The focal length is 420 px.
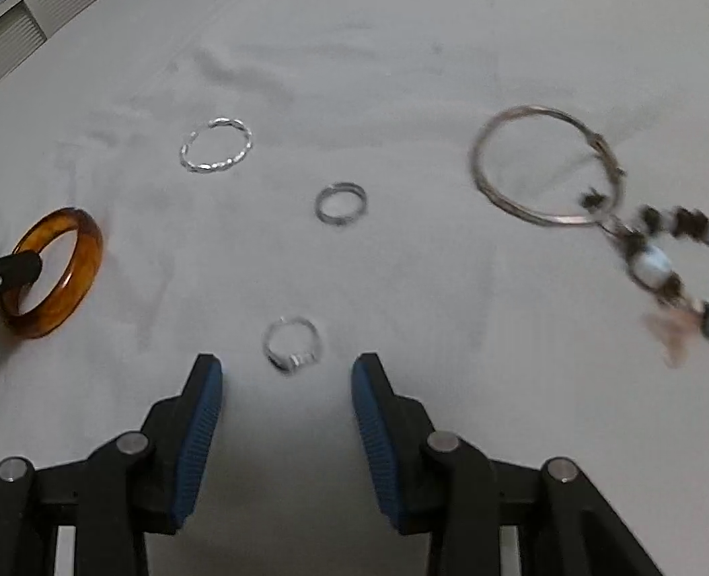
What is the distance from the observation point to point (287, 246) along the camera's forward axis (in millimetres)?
155

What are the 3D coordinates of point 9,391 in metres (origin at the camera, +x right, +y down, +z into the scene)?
(-0.154, 0.053, 0.137)

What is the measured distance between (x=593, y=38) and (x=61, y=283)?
0.342m

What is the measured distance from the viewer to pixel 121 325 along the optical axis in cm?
14.8

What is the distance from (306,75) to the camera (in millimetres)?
217

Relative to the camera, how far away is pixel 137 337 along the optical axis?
0.144m

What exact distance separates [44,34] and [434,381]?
156.0 cm

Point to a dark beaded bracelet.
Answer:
[697, 274]

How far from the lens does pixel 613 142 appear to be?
158 mm

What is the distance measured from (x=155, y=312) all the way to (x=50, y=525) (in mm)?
101

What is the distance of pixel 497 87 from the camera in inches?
7.36

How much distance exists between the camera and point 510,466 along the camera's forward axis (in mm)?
82

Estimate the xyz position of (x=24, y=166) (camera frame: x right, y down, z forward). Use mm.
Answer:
(-255, -92, 237)

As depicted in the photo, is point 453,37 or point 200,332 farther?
point 453,37

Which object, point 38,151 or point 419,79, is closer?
point 419,79

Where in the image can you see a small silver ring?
(292, 344)

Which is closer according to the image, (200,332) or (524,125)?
(200,332)

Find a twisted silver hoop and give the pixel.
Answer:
(216, 146)

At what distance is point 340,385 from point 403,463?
47mm

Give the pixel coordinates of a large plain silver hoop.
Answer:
[539, 173]

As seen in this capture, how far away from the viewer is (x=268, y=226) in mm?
162
